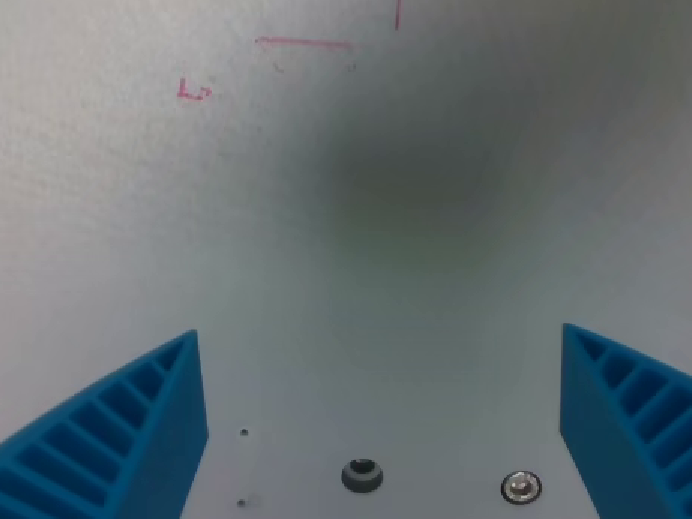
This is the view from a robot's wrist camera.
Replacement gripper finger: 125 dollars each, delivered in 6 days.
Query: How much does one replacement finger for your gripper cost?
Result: One replacement gripper finger costs 125 dollars.
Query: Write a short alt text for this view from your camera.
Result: Two blue ribbed gripper fingers over a pale grey surface with red pen marks, small holes and a round metal fitting.
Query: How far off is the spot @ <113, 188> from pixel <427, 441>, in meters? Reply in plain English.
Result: I'd say 0.154 m.
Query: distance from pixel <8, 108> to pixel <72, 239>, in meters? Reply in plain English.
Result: approx 0.050 m
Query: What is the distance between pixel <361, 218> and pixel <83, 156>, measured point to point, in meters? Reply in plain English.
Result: I'd say 0.101 m.
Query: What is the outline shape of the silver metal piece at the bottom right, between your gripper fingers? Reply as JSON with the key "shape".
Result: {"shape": "round"}
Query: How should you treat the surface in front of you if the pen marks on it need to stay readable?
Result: Avoid rubbing or dragging anything across the marks, as that could smudge them.
